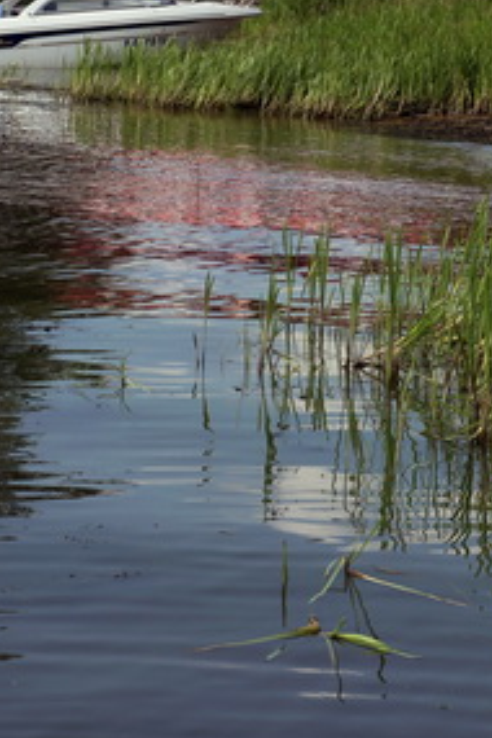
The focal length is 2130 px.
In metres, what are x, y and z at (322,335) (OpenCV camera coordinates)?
(0.37, -0.16, 10.38)

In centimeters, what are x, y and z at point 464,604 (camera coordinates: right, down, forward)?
(66, 71, 651)

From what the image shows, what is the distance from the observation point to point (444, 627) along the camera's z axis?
625 cm

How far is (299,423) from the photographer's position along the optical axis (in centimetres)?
925

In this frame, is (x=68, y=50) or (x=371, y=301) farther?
(x=68, y=50)

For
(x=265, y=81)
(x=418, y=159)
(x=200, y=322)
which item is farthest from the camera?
(x=265, y=81)

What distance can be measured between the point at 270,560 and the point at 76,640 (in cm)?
110

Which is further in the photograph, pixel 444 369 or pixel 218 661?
pixel 444 369

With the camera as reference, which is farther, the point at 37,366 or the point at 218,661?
the point at 37,366

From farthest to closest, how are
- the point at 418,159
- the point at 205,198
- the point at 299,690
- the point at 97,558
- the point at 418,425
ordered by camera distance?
1. the point at 418,159
2. the point at 205,198
3. the point at 418,425
4. the point at 97,558
5. the point at 299,690

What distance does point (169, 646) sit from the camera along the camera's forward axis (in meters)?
5.96

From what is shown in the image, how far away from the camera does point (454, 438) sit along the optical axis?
29.1 ft

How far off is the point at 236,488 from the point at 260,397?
1858mm

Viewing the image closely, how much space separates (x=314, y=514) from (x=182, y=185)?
12775 mm

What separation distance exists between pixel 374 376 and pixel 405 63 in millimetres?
17994

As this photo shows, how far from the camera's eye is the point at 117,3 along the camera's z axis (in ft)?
110

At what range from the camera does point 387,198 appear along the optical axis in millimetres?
19187

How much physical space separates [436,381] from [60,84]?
933 inches

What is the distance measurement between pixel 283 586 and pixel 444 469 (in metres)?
2.02

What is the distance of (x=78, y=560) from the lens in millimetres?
6832

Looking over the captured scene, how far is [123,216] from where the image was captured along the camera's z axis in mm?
17727

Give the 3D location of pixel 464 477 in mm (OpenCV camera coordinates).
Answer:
(841, 417, 8239)

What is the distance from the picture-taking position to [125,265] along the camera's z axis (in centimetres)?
1468
